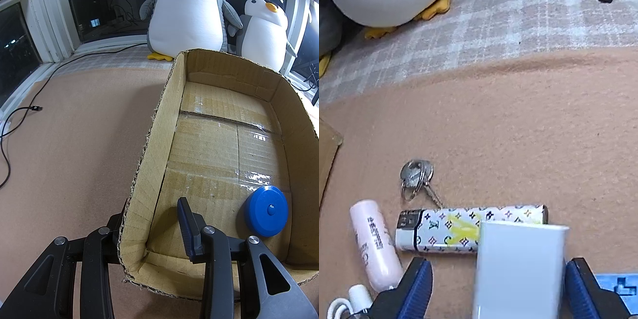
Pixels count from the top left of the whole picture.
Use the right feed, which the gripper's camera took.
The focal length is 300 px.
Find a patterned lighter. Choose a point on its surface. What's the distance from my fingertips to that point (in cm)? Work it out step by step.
Where the fingertips would meet: at (499, 269), depth ≈ 12.9 cm
Patterned lighter: at (466, 230), depth ≈ 14.4 cm
Forward = object depth − fingertip depth = 14.4 − 12.9 = 1.5 cm
Right of the fingertips ≈ -1.6 cm
Down from the fingertips ≈ -1.5 cm
Total distance = √(forward² + right² + down²) = √(1.5² + (-1.6)² + (-1.5)²) = 2.7 cm
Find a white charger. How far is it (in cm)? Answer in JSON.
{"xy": [519, 282], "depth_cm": 10.5}
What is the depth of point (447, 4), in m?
0.24
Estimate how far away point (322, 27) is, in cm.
26.2
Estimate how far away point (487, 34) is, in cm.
21.2
